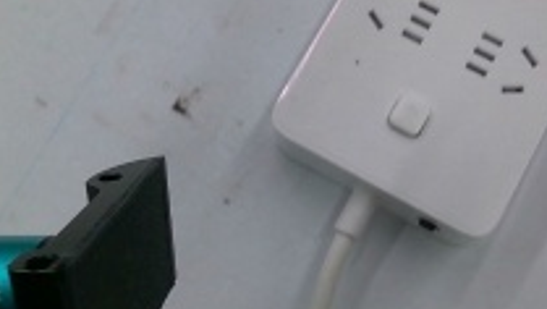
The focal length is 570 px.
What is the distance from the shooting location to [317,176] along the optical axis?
0.222 meters

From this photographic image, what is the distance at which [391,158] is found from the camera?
0.628 ft

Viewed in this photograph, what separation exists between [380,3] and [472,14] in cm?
3.3

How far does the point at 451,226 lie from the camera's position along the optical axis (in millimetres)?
185

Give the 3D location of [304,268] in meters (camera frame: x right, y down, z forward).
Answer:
(0.012, 0.043, 0.214)

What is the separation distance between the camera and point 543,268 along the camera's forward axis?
0.671 ft

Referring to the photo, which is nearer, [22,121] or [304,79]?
[304,79]

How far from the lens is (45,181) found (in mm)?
234

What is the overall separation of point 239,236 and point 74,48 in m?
0.106

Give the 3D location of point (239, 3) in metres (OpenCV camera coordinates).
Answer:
(-0.013, -0.062, 0.243)

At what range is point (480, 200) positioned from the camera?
185 millimetres

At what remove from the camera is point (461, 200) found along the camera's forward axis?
18.6 centimetres

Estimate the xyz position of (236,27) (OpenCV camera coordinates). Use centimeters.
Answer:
(-1.4, -5.2, 24.0)

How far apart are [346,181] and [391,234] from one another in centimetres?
2.9

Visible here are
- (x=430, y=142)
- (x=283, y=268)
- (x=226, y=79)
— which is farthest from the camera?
(x=226, y=79)

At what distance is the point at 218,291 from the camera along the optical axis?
0.216 metres

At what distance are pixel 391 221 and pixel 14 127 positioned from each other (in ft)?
0.513

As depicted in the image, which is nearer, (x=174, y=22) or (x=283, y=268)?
(x=283, y=268)

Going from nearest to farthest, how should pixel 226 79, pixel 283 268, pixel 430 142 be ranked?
pixel 430 142 < pixel 283 268 < pixel 226 79

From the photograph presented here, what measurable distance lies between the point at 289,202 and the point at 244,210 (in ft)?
0.058

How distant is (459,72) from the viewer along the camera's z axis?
0.644 feet

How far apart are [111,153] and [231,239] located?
6.0 cm

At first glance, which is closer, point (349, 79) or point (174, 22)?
point (349, 79)
